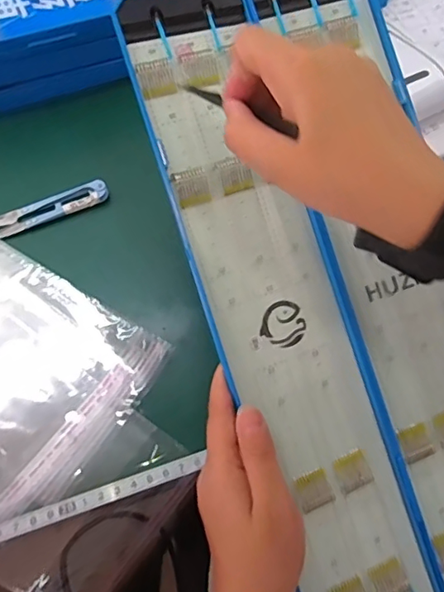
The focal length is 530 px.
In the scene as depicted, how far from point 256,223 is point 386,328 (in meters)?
0.113

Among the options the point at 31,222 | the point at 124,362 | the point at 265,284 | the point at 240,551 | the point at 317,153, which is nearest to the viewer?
the point at 317,153

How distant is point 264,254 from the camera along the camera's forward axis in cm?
33.4

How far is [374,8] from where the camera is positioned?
0.343 metres

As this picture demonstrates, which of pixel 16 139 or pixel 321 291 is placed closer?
pixel 321 291

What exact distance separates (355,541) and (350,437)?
63 millimetres

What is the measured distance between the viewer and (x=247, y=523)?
298 mm

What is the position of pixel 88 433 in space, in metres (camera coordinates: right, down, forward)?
(-0.084, 0.086, 0.354)

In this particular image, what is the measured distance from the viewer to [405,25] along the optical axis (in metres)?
0.532

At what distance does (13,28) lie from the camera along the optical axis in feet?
1.472

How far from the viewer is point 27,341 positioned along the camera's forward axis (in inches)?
15.00

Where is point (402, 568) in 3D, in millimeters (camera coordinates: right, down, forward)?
(115, 171, 343)

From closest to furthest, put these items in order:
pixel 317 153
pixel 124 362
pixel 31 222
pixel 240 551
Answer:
1. pixel 317 153
2. pixel 240 551
3. pixel 124 362
4. pixel 31 222

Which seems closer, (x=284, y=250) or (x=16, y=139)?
(x=284, y=250)

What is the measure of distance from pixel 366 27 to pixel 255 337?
228 millimetres

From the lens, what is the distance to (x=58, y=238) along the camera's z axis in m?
0.424

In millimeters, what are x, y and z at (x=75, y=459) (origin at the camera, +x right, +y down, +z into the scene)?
(-90, 100, 348)

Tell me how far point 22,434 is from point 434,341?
0.276 meters

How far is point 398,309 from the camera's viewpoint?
35.1 cm

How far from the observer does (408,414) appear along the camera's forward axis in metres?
0.347

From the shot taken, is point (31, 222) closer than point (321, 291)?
No

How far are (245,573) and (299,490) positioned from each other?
5.5 centimetres

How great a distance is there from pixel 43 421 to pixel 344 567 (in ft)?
0.692
